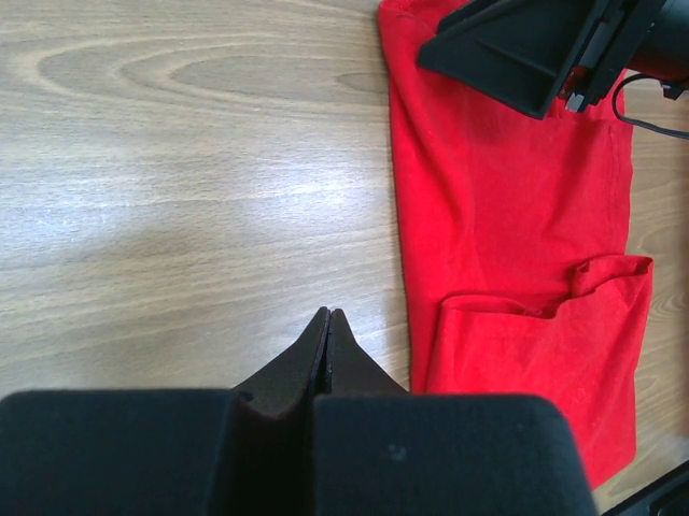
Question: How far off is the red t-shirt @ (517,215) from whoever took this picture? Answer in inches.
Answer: Around 12.8 in

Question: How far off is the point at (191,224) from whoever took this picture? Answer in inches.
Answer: Around 8.8 in

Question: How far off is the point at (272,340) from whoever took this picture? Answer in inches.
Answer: Around 9.8 in

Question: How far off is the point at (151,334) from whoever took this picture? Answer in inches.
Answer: Around 8.6 in

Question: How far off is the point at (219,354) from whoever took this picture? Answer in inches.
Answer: Around 9.2 in

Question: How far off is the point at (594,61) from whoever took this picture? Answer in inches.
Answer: Around 8.2 in

